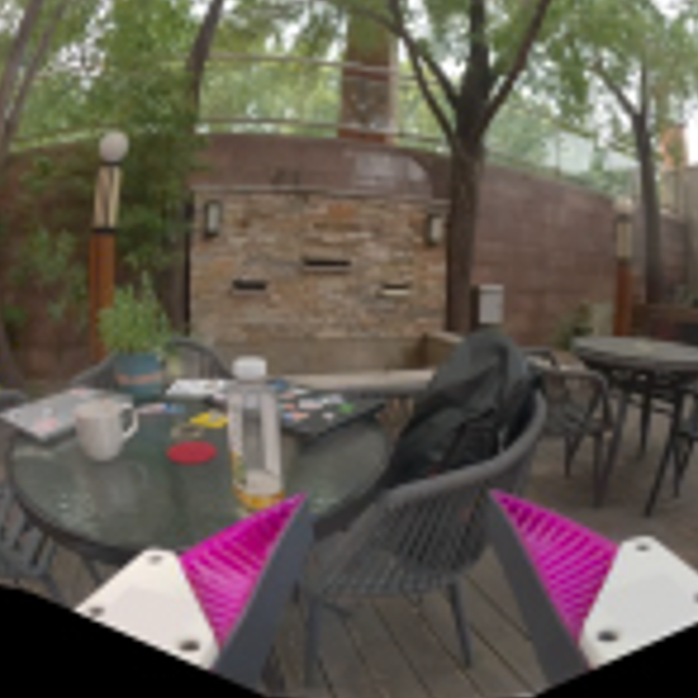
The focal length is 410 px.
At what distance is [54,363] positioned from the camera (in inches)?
123.66

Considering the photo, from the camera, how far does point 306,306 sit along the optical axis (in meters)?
3.820

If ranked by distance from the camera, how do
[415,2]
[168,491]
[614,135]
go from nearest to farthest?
[168,491] < [415,2] < [614,135]

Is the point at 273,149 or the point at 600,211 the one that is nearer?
the point at 273,149

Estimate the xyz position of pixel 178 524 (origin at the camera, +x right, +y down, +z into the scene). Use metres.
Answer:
(-0.214, 0.213, 0.443)

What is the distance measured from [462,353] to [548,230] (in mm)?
4688

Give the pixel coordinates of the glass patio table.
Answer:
(11, 472)

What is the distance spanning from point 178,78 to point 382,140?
2.193m

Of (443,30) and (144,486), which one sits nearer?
(144,486)

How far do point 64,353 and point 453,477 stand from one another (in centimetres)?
377.5

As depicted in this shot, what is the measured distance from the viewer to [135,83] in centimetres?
260.8

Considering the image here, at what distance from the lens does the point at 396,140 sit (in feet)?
13.041

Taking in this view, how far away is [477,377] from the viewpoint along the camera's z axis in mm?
870

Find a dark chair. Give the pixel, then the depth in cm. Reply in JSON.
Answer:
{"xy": [424, 524], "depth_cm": 67.7}

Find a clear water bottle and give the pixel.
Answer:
[254,429]

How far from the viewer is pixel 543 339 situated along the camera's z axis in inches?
196.48

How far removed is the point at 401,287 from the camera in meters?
4.122

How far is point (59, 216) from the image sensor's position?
106.40 inches

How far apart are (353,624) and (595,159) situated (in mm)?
6132

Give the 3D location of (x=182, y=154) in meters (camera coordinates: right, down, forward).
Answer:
(-1.396, -1.542, 2.905)
